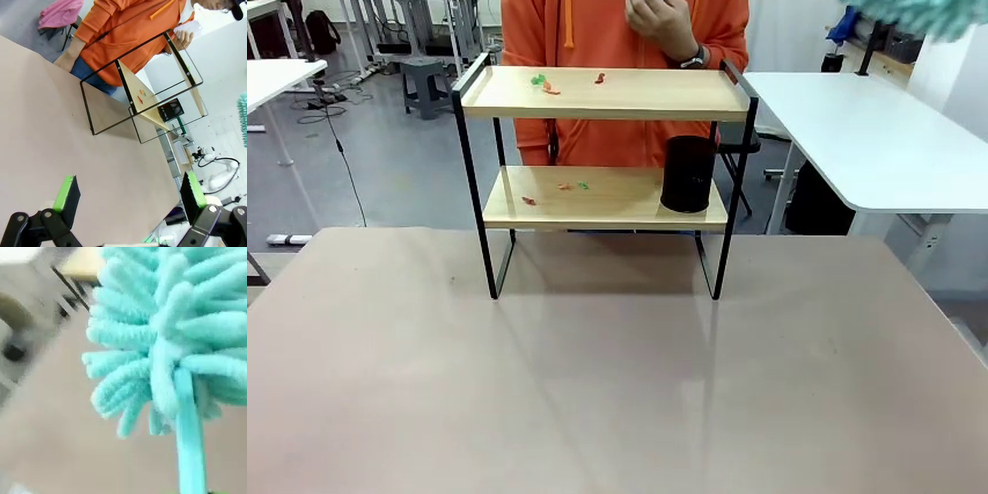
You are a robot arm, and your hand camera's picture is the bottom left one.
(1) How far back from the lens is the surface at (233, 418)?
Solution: 73.4 centimetres
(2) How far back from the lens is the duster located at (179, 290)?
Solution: 13.2 centimetres
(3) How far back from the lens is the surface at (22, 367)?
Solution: 298.0 centimetres
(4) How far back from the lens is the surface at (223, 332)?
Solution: 13.4 centimetres
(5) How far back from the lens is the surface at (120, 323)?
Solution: 14.8 centimetres
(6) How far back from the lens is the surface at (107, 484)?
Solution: 79.0 centimetres
